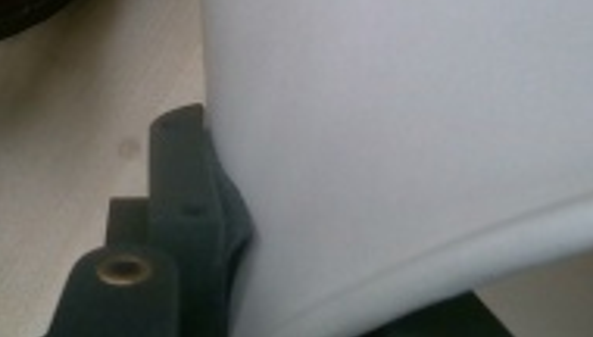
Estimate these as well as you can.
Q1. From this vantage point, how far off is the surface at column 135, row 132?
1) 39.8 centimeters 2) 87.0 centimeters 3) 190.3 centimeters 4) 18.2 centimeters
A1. 4

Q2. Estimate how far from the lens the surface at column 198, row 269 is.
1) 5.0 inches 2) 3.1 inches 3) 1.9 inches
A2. 2

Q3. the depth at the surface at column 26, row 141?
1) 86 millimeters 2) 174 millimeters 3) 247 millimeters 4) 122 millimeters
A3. 2

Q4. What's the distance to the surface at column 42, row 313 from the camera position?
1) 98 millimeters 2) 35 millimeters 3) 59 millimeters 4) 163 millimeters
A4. 4

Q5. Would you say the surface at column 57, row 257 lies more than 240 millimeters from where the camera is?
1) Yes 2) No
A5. 2

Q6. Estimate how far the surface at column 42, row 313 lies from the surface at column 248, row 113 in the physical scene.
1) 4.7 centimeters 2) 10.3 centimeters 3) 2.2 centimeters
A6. 2

